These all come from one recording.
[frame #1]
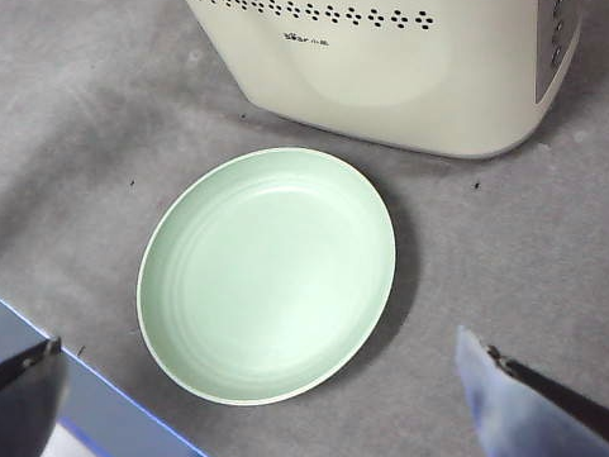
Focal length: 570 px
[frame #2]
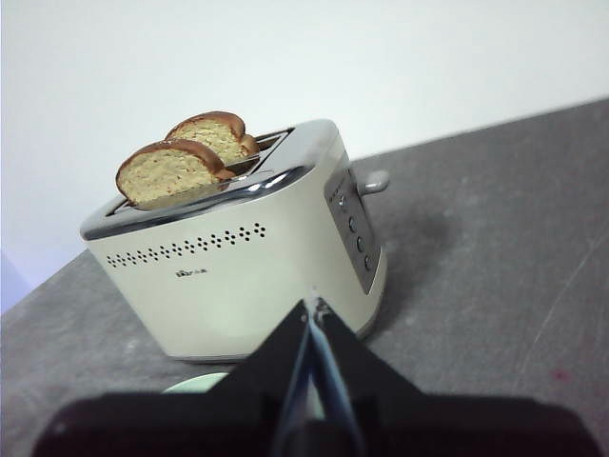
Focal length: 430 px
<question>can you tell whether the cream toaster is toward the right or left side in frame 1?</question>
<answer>right</answer>
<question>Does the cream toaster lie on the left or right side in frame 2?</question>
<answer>left</answer>
